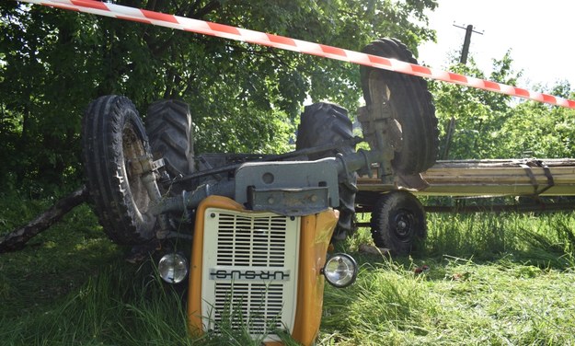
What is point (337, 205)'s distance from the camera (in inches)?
140

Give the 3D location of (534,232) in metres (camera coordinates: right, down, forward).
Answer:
(2.94, 0.71, 7.68)

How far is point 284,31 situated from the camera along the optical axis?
9.84 meters

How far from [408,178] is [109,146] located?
3.35 meters

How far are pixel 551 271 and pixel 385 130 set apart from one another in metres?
2.25

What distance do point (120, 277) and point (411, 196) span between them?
463 cm

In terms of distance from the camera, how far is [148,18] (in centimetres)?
450

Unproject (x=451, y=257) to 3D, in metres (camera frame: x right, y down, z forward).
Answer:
(1.73, 0.89, 6.81)

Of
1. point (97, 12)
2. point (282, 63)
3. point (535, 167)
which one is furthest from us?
point (282, 63)

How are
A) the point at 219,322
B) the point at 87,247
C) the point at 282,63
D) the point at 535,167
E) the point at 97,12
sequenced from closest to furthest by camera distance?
the point at 219,322, the point at 97,12, the point at 87,247, the point at 535,167, the point at 282,63

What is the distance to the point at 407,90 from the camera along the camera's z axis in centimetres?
451

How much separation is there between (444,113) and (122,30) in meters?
13.1

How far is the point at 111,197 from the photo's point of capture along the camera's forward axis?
3.48m

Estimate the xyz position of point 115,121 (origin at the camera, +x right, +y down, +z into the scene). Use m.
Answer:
(-0.96, -0.29, 3.61)

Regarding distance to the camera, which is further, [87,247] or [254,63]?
[254,63]

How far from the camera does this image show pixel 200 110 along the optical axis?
1110 cm

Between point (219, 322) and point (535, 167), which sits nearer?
point (219, 322)

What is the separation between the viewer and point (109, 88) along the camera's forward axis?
8820 millimetres

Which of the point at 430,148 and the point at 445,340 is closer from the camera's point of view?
the point at 445,340

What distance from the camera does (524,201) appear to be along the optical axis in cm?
1134

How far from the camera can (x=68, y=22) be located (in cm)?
756

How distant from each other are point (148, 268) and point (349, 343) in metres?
1.61

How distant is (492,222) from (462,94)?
509 inches
